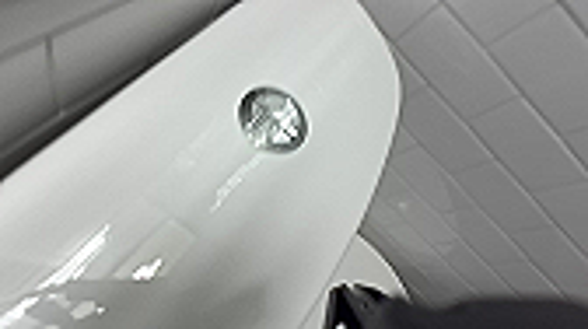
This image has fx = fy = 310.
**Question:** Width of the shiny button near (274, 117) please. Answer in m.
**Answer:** roughly 0.054 m

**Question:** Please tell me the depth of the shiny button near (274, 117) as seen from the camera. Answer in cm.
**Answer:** roughly 24.3 cm

